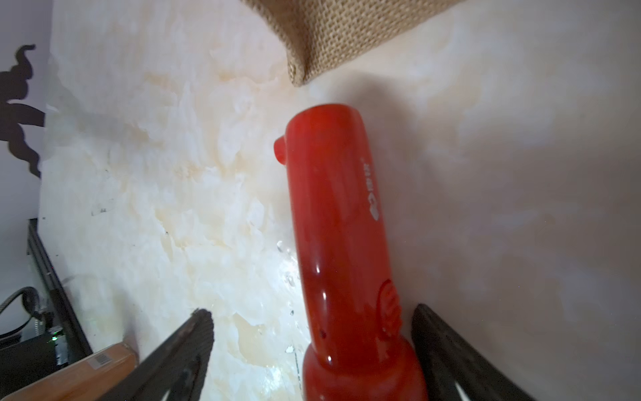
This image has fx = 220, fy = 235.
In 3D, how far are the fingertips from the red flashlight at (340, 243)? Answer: Approx. 0.040 meters.
